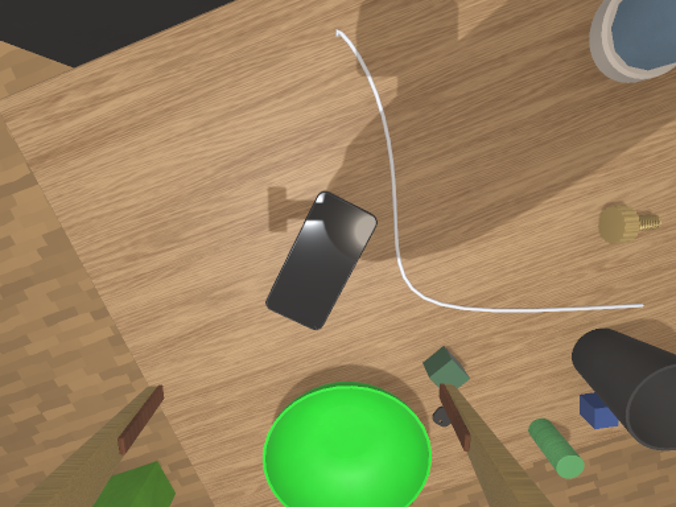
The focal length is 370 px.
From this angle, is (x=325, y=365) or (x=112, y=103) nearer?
(x=112, y=103)

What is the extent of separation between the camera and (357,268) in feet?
1.34

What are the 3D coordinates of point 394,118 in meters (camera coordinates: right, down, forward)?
(0.056, -0.135, 0.373)

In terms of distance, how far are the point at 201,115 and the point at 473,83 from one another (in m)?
0.27

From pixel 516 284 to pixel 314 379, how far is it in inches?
9.99

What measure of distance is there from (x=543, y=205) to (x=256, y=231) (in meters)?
0.30

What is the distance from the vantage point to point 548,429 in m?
0.43

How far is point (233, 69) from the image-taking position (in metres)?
0.36

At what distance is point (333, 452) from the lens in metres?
0.46

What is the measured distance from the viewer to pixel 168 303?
416mm

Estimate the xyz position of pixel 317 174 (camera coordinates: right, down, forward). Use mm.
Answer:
(-21, -81, 386)

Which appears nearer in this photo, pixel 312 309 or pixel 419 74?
pixel 419 74

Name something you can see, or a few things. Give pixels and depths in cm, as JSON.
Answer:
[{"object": "key", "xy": [441, 416], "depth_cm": 44.9}, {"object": "phone", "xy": [321, 260], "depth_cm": 39.8}, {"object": "cylinder", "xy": [556, 448], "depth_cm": 41.0}, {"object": "block", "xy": [445, 369], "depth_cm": 40.3}, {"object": "bowl", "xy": [346, 449], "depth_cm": 45.8}, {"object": "bolt", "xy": [625, 223], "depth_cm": 36.2}]

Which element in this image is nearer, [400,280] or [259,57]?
[259,57]

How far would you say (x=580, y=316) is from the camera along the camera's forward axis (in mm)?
424

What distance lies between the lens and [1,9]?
1.227 feet

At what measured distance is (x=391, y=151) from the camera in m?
0.38

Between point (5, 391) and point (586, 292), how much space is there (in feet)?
5.40
